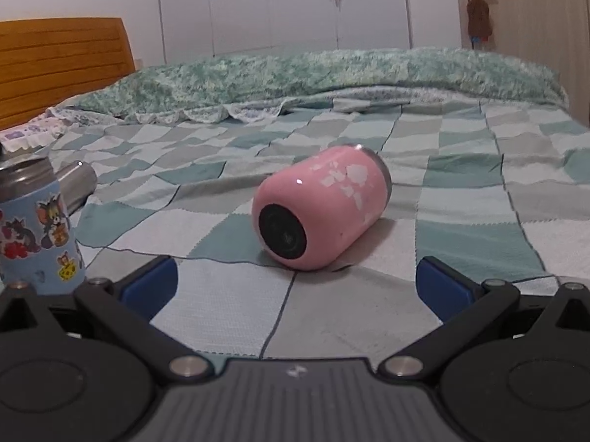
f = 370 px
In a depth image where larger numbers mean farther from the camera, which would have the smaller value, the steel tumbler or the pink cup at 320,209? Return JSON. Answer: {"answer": "the pink cup"}
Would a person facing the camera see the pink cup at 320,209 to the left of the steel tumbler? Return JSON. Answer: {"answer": "yes"}
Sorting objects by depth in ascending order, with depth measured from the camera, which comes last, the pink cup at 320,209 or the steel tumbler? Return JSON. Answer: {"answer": "the steel tumbler"}
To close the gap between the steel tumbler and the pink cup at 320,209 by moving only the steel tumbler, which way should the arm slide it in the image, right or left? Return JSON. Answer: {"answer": "right"}
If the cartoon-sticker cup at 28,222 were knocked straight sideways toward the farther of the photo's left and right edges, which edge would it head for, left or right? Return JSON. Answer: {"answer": "right"}
